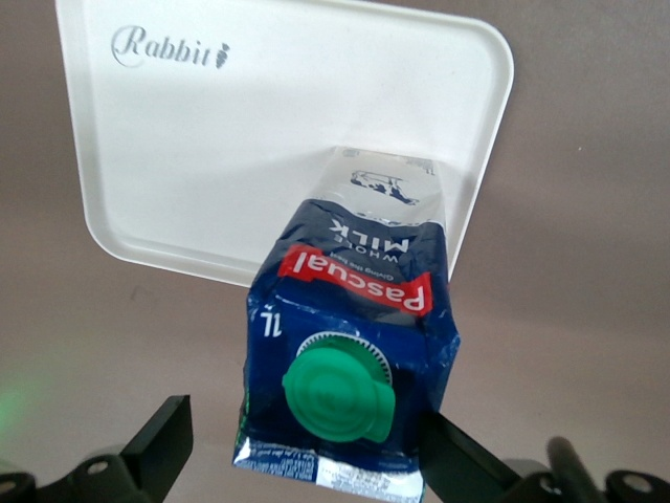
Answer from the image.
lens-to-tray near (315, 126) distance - 292 mm
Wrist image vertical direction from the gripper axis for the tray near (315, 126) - Up
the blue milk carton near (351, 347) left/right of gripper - Right
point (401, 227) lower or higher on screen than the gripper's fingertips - Higher
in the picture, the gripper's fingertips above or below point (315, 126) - Below
